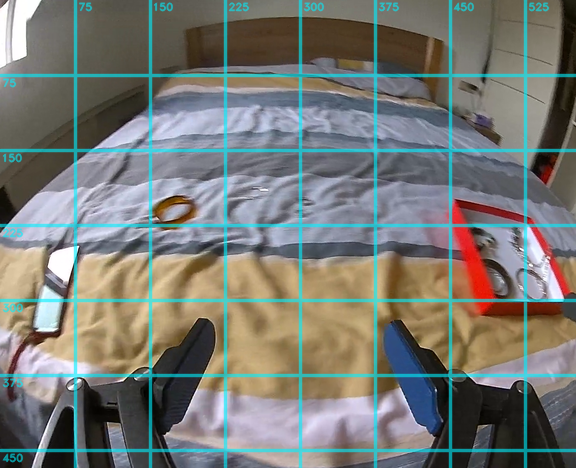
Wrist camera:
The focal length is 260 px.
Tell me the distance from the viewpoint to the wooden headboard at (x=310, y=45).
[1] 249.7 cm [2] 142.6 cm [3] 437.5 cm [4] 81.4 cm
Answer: 2
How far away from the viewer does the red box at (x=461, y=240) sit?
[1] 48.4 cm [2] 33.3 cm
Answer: 2
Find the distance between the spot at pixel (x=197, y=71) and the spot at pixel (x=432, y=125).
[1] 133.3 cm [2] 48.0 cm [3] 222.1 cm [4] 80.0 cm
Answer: 1
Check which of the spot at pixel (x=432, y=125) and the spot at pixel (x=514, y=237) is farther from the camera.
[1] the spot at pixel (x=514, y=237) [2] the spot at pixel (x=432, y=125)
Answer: 2
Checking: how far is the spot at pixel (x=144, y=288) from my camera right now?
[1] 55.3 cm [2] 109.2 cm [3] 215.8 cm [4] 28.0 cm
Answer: 4
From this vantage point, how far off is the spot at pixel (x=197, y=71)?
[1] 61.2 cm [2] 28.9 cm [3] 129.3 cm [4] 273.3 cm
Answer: 3
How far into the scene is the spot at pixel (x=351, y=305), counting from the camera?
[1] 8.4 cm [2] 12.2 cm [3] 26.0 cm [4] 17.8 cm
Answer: 3
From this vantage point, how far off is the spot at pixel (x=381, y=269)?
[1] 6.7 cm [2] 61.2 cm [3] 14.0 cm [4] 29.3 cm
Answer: 4
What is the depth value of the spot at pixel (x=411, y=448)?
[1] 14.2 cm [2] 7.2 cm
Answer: 1
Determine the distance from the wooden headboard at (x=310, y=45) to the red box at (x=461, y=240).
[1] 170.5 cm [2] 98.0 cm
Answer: 1
